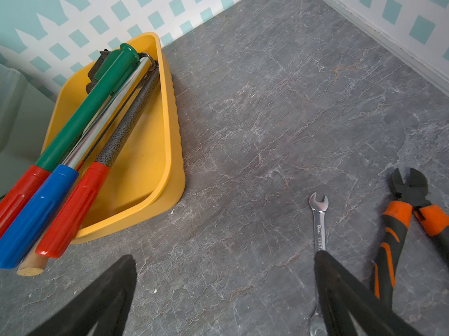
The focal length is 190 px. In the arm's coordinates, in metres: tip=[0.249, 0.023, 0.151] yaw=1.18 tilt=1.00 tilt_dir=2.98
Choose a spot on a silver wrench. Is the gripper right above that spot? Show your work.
Silver wrench: at (316, 326)
Where the gripper would land: (265, 271)
Offset right in the picture ≈ 0.044 m
Offset up in the picture ≈ -0.044 m
Picture right, in the arm's axes = (cos(yaw), sin(yaw)) = (cos(1.18), sin(1.18)) = (0.381, 0.925)
Picture up, in the arm's axes = (-sin(yaw), cos(yaw)) = (-0.925, 0.381)
Move = offset right * picture right + offset up * picture up = 0.044 * (0.381, 0.925) + (-0.044) * (-0.925, 0.381) = (0.057, 0.024) m
Target = tip + move = (0.249, 0.023) + (0.057, 0.024) = (0.306, 0.047) m
Distance to move = sqrt(0.057^2 + 0.024^2) = 0.062 m
Lined up (within 0.02 m)? 0.062 >= 0.02, so no
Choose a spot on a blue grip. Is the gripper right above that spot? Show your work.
Blue grip: at (21, 236)
Where the gripper would land: (265, 271)
Offset right in the picture ≈ -0.247 m
Offset up in the picture ≈ 0.030 m
Picture right, in the arm's axes = (cos(yaw), sin(yaw)) = (cos(1.18), sin(1.18)) = (0.381, 0.925)
Picture up, in the arm's axes = (-sin(yaw), cos(yaw)) = (-0.925, 0.381)
Move = offset right * picture right + offset up * picture up = -0.247 * (0.381, 0.925) + 0.030 * (-0.925, 0.381) = (-0.122, -0.217) m
Target = tip + move = (0.249, 0.023) + (-0.122, -0.217) = (0.127, -0.194) m
Distance to move = sqrt((-0.122)^2 + (-0.217)^2) = 0.249 m
Lined up (within 0.02 m)? 0.249 >= 0.02, so no
